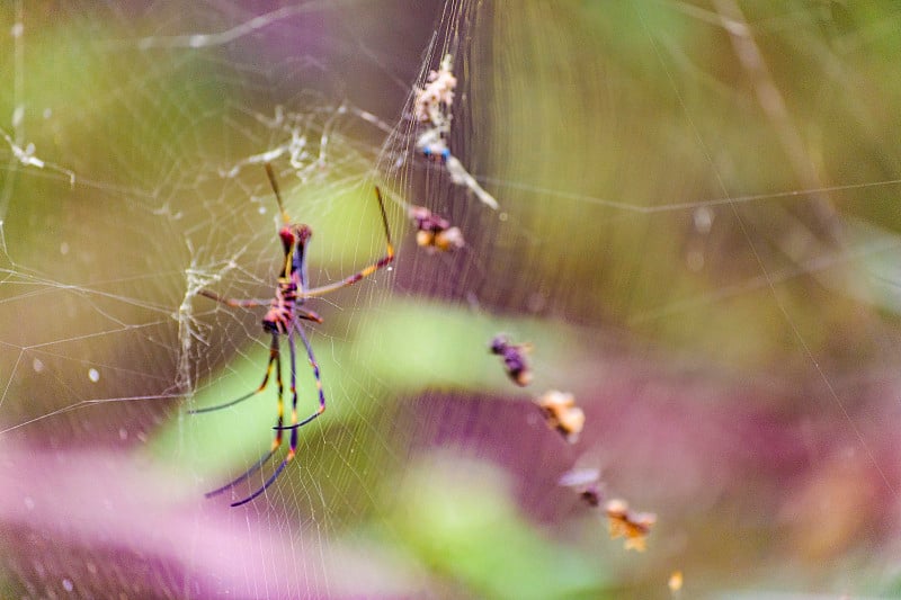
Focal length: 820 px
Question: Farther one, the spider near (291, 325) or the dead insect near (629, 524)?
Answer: the spider

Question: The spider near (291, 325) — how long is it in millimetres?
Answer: 81 millimeters

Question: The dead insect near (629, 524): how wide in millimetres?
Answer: 10 millimeters

